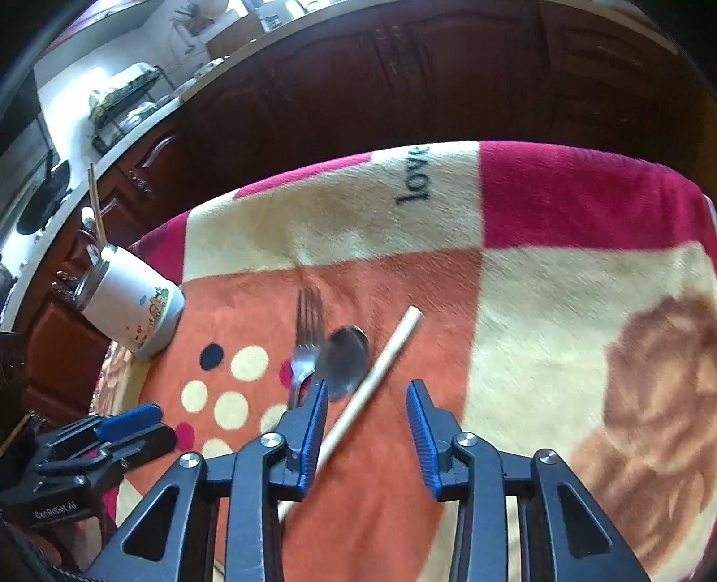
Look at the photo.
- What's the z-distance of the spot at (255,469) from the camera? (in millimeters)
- 64 millimeters
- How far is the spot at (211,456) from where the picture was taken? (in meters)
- 0.179 meters
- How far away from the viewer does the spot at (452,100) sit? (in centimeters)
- 58.4 centimeters
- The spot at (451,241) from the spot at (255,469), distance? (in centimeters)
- 17.4 centimeters
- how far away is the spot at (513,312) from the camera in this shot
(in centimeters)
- 15.5 centimeters
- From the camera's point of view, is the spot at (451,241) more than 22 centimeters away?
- no
